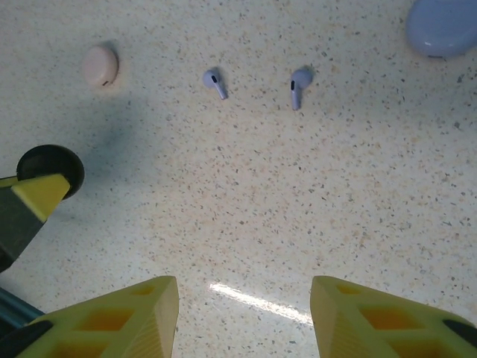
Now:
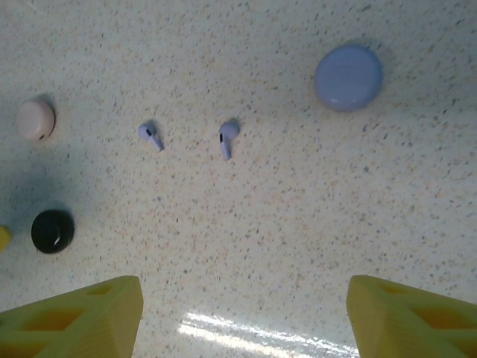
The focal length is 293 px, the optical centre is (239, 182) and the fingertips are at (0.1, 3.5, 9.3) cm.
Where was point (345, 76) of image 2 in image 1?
[447, 16]
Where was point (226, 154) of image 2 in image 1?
[296, 103]
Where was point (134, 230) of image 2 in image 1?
[191, 178]
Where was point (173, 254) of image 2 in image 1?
[230, 205]
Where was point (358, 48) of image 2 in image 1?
out of view
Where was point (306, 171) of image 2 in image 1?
[384, 125]
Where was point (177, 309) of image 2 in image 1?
[230, 258]
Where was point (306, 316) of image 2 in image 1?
[368, 277]
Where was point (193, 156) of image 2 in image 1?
[258, 106]
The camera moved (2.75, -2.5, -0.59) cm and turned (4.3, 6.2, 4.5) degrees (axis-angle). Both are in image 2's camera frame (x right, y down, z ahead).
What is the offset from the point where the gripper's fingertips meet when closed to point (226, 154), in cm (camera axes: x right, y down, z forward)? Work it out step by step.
Match in image 1: (296, 103)
Lens distortion: small
Corrected for the turn = (296, 103) rotated by (-4.3, -6.2, -4.5) degrees = (258, 124)
Shift in x = 258 - 226 = 32 px
Pixels from centre = 258 - 239 = 19 px
Depth = (focal length * move right - pixels from centre * move ahead) / shift = (293 * 2.75 - 19 * (-0.59)) / 32 = (805.75 - (-11.21)) / 32 = 816.96 / 32 = 25.5 cm
Right of the camera = (x - centre x) * depth / focal length = (226 - 239) * 25.5 / 293 = -1.1 cm
Down from the camera = (y - centre y) * depth / focal length = (154 - 182) * 25.5 / 293 = -2.4 cm
From the fingertips = (right, down, depth) - fingertips = (-1.1, -2.4, 25.5) - (0.1, 3.5, 9.3) = (-1.2, -5.9, 16.2) cm
Between the fingers? no
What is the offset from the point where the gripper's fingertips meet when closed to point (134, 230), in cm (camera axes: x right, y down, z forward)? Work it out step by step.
Match in image 1: (191, 178)
Lens distortion: small
Corrected for the turn = (191, 178) rotated by (-4.3, -6.2, -4.5) degrees = (158, 205)
Shift in y = 205 - 230 = -25 px
Pixels from centre = 205 - 182 = 23 px
Depth = (focal length * move down - pixels from centre * move ahead) / shift = (293 * (-2.5) - 23 * (-0.59)) / (-25) = (-732.5 - (-13.57)) / (-25) = -718.93 / (-25) = 28.8 cm
Right of the camera = (x - centre x) * depth / focal length = (134 - 239) * 28.8 / 293 = -10.3 cm
Down from the camera = (y - centre y) * depth / focal length = (230 - 182) * 28.8 / 293 = 4.7 cm
From the fingertips = (right, down, depth) - fingertips = (-10.3, 4.7, 28.8) - (0.1, 3.5, 9.3) = (-10.4, 1.2, 19.5) cm
Between the fingers? no
